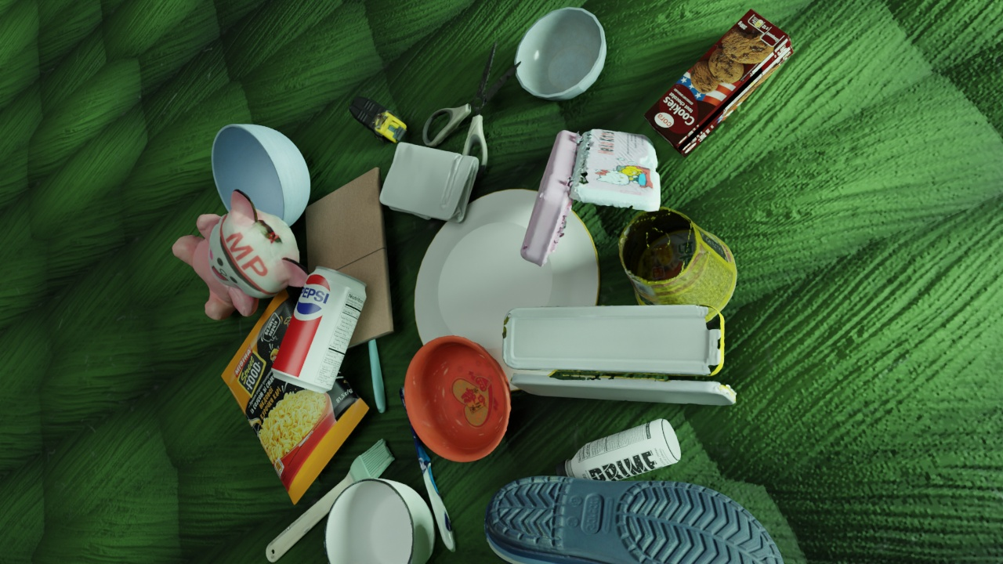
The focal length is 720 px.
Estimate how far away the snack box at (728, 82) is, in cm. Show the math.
Edges: (662, 137), (777, 27)
Real size across the view ≈ 15.7 cm
Size in the image = √((777 - 662)² + (137 - 27)²) = 159 px
Distance from the camera = focal length × real size / size in the image = 720 × 15.7 / 159 = 71.1 cm
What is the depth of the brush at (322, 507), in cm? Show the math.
Edges: (265, 553), (389, 449)
Real size across the view ≈ 18.8 cm
Size in the image = √((389 - 265)² + (553 - 449)²) = 162 px
Distance from the camera = focal length × real size / size in the image = 720 × 18.8 / 162 = 83.6 cm
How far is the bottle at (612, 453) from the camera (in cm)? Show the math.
Edges: (559, 474), (676, 435)
Real size across the view ≈ 11.5 cm
Size in the image = √((676 - 559)² + (474 - 435)²) = 123 px
Distance from the camera = focal length × real size / size in the image = 720 × 11.5 / 123 = 67.3 cm
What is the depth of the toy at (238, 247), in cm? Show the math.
Edges: (200, 215), (255, 311)
Real size across the view ≈ 14.0 cm
Size in the image = √((255 - 200)² + (311 - 215)²) = 111 px
Distance from the camera = focal length × real size / size in the image = 720 × 14.0 / 111 = 90.8 cm
